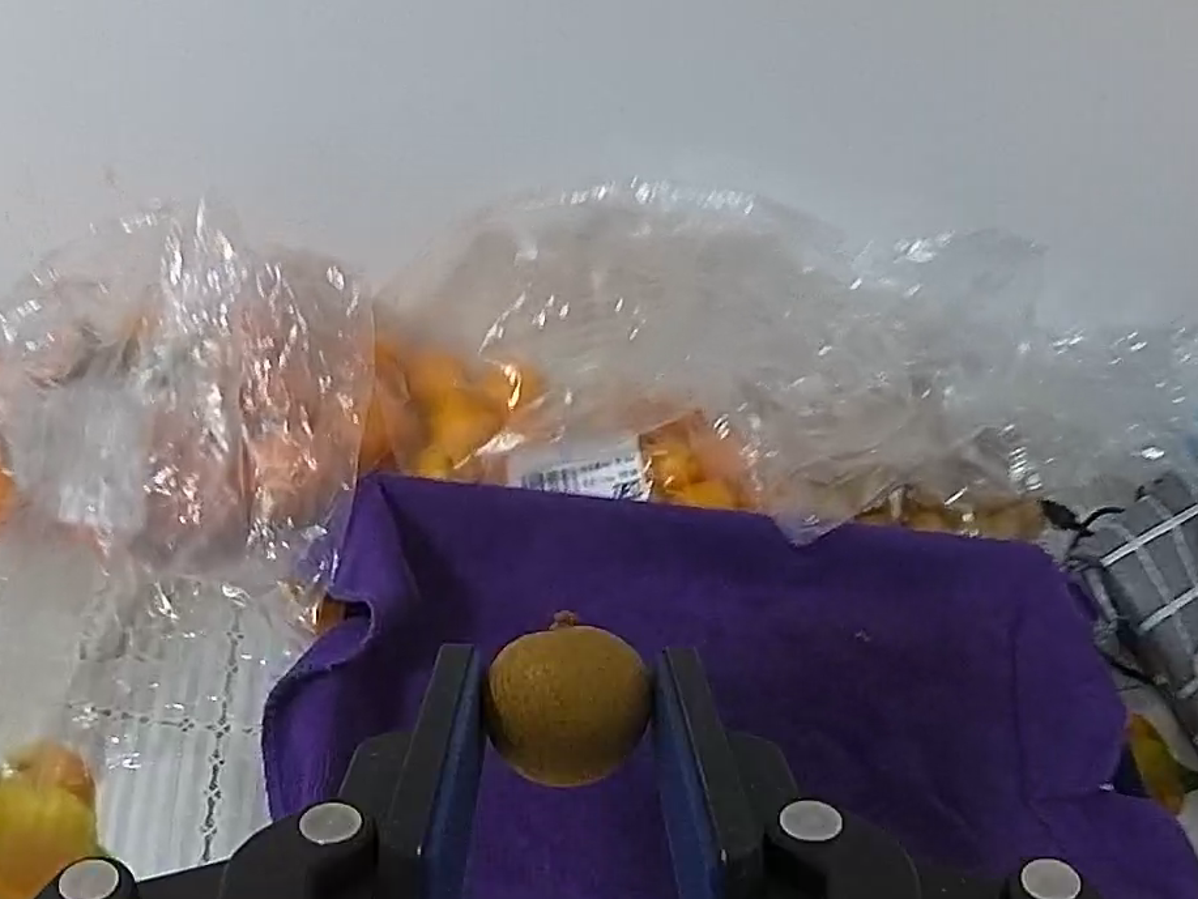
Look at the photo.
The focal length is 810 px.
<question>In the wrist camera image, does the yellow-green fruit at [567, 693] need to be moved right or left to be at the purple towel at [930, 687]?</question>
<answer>Right</answer>
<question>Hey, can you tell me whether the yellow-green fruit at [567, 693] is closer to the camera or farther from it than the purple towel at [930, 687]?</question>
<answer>Closer</answer>
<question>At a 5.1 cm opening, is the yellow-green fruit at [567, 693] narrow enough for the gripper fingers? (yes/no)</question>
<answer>Yes</answer>
